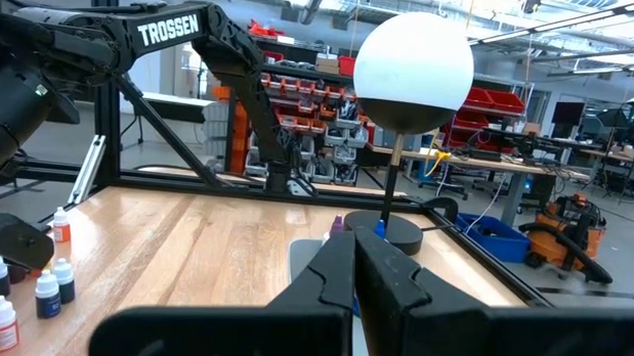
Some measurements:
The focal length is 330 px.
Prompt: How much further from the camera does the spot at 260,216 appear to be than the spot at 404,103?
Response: Just about 15.0 cm.

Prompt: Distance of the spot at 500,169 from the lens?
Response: I'd estimate 254.8 cm.

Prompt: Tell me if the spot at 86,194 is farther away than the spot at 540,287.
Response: No.

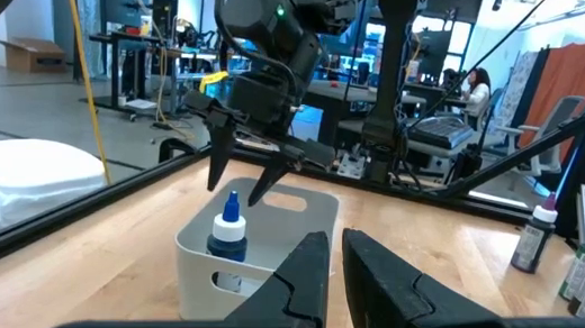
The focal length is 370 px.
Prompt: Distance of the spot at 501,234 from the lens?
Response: I'd estimate 64.9 cm.

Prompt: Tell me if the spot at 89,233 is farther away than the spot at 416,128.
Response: No.

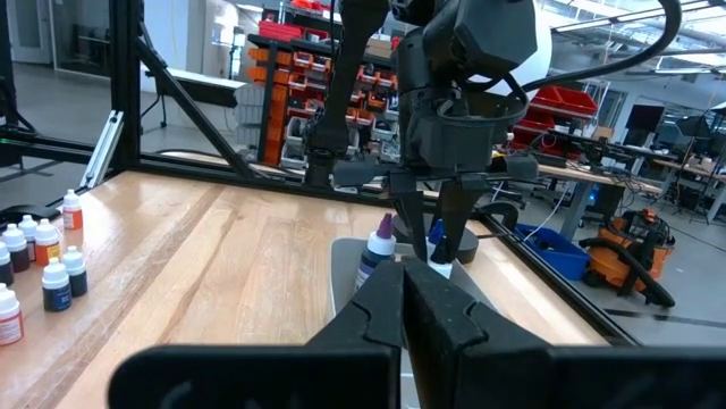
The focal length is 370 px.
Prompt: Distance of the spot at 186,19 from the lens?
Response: I'd estimate 435.1 cm.

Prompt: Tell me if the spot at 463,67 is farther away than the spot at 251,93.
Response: No.

